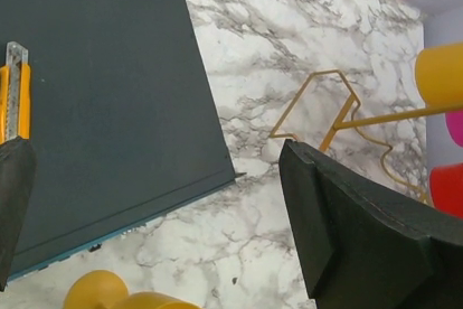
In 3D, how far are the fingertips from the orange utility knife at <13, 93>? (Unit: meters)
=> 0.292 meters
